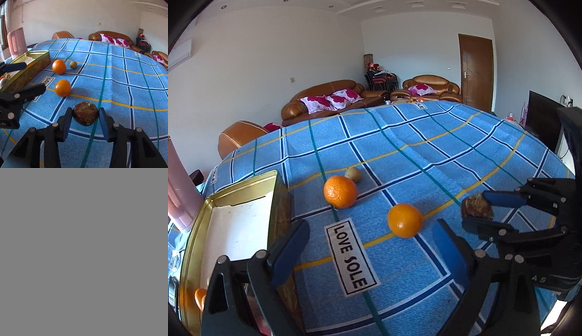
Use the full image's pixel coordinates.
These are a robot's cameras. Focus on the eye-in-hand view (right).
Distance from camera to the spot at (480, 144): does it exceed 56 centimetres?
No.

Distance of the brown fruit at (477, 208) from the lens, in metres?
Roughly 0.132 metres.

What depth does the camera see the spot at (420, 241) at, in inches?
Close to 6.3 inches.

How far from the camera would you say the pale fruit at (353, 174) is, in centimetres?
Close to 24.5 centimetres.

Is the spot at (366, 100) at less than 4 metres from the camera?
Yes.

